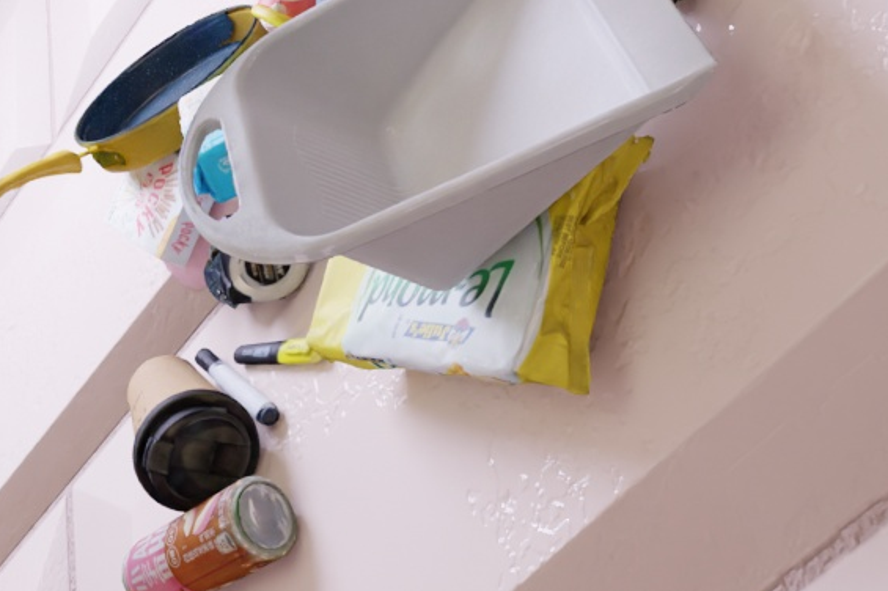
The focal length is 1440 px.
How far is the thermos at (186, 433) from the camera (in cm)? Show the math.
Opposite edges: (180, 357), (180, 512)
Physical span parallel to the image plane: about 11.6 cm
Span in pixels = 512 - 357 = 155 px
Depth = focal length * physical span / span in pixels = 1440 * 11.6 / 155 = 107.8 cm
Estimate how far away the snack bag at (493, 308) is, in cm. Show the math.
Opposite edges: (279, 361), (652, 140)
Physical span parallel to the image plane: about 25.9 cm
Span in pixels = sqrt((652 - 279)^2 + (361 - 140)^2) = 434 px
Depth = focal length * physical span / span in pixels = 1440 * 25.9 / 434 = 85.9 cm
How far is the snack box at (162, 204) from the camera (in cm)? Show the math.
Opposite edges: (149, 165), (178, 266)
Physical span parallel to the image plane: about 9.0 cm
Span in pixels = sqrt((178 - 149)^2 + (266 - 165)^2) = 105 px
Depth = focal length * physical span / span in pixels = 1440 * 9.0 / 105 = 123.4 cm
